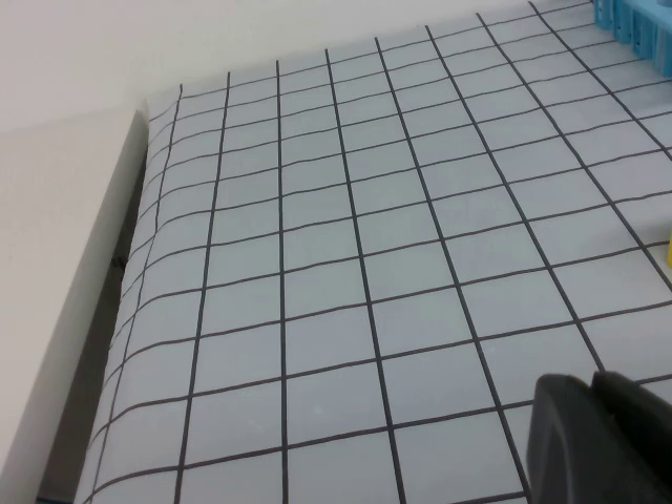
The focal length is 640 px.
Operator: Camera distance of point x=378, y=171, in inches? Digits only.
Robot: 17.7
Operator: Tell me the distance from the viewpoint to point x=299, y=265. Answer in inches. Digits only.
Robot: 15.2
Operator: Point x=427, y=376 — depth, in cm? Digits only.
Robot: 30.3
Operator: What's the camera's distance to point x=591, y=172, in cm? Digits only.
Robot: 40.2
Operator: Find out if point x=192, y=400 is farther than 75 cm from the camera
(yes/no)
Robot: no
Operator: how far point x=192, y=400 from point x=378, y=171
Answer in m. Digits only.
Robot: 0.212
